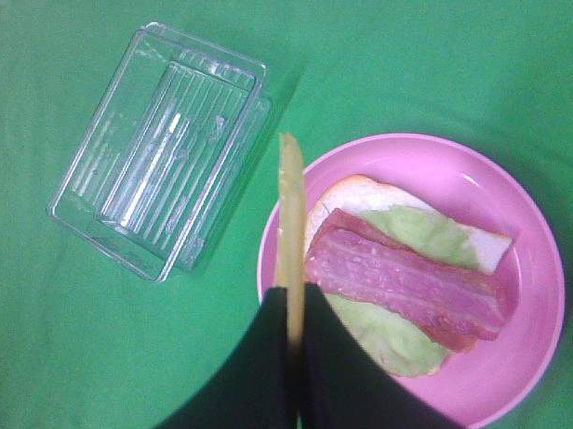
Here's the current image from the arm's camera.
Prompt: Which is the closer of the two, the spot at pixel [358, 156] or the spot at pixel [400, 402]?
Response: the spot at pixel [400, 402]

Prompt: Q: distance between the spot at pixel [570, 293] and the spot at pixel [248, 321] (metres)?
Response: about 0.236m

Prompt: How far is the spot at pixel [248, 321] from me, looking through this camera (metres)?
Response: about 0.389m

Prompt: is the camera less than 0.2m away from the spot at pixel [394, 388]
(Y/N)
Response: Y

